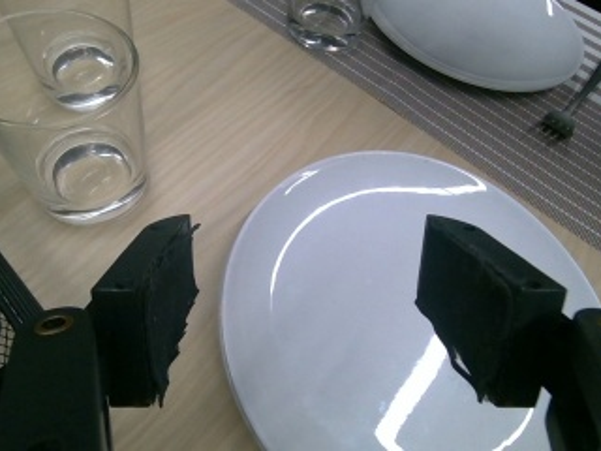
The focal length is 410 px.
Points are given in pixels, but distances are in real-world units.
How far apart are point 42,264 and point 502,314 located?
216mm

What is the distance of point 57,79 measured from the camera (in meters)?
0.205

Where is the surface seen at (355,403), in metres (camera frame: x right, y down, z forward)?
(0.026, 0.085, 0.197)

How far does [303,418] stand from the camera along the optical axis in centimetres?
18.3

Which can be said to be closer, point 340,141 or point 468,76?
point 340,141

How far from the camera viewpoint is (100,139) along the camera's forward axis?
0.169 meters

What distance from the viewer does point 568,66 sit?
0.358 meters

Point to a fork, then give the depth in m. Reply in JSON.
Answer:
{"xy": [581, 94], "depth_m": 0.364}

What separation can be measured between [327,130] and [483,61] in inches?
6.61

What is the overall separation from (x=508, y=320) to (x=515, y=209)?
205 millimetres

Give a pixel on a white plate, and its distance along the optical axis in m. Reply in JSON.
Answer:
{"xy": [365, 217], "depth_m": 0.250}

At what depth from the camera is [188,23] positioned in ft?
1.062

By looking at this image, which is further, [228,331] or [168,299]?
[228,331]

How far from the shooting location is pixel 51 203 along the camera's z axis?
7.81 inches

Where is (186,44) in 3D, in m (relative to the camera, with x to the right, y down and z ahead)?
(-0.088, -0.141, 0.311)

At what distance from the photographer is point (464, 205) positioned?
10.27 inches

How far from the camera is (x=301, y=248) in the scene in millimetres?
229

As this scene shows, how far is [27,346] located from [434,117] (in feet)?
1.028

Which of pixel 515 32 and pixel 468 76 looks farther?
pixel 515 32
